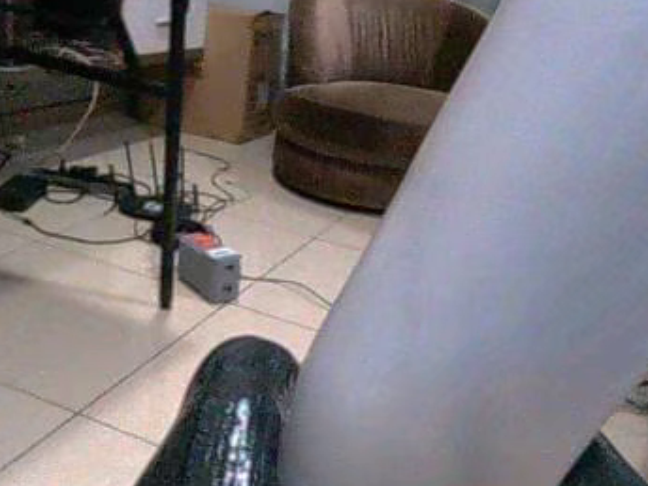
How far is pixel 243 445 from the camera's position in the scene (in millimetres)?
65

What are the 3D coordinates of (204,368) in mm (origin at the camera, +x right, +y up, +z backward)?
(-13, -13, -79)

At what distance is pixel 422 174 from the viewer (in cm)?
6.4

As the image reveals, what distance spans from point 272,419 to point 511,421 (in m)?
0.023

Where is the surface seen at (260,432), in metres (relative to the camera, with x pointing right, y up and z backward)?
(-0.006, -0.017, -0.067)

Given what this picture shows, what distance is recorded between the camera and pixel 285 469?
0.068m

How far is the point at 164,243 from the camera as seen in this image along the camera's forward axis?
144.8 cm

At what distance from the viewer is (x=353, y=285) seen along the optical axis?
0.067 meters

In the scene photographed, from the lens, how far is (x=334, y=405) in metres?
0.064

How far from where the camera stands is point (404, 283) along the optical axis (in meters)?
0.062

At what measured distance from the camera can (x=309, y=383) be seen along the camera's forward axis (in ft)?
0.221

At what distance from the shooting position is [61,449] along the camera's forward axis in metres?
1.055

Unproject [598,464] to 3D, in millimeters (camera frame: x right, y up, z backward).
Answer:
(23, -19, -64)
